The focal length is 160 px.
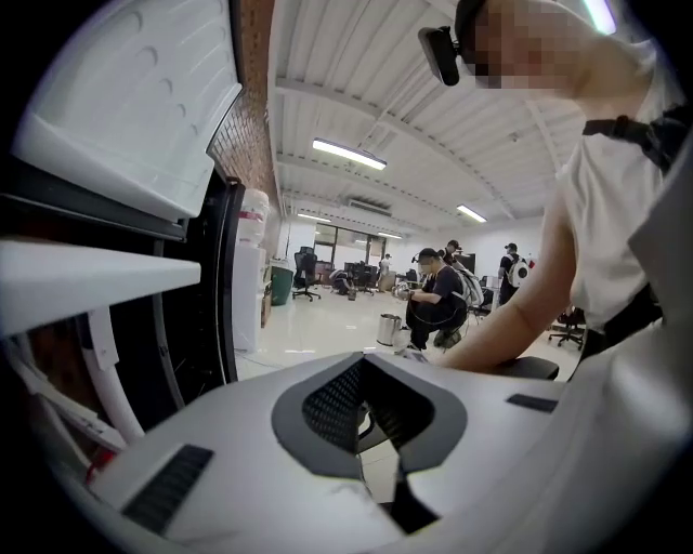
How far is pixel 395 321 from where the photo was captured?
1855 millimetres

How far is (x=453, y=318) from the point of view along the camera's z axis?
4.972ft

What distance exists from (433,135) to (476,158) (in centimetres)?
92.1

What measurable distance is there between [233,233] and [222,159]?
2.768 ft

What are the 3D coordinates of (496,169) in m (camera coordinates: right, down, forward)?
(2.563, -1.927, 2.157)

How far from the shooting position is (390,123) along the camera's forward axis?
1718 millimetres

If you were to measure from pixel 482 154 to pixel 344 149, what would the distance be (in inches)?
89.38

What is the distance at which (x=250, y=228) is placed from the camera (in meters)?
1.08

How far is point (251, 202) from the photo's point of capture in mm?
1062

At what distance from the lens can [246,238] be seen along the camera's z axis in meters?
1.08

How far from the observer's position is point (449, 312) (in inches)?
59.33

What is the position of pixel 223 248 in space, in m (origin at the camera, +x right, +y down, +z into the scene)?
(-0.502, -0.095, 0.513)

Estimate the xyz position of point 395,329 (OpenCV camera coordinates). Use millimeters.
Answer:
(454, 661, 1847)

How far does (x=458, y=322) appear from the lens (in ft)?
5.02

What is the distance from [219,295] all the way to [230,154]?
1.16 m

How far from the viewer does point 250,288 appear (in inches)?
43.16
